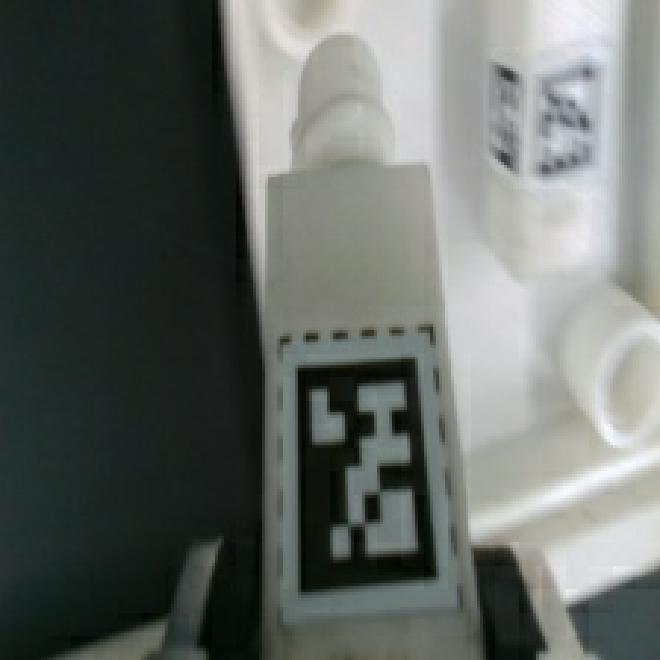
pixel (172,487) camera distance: 207 mm
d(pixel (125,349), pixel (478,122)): 152 mm
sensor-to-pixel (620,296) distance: 207 mm
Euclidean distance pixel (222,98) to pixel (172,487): 99 mm
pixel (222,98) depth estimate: 176 mm
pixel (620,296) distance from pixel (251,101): 165 mm
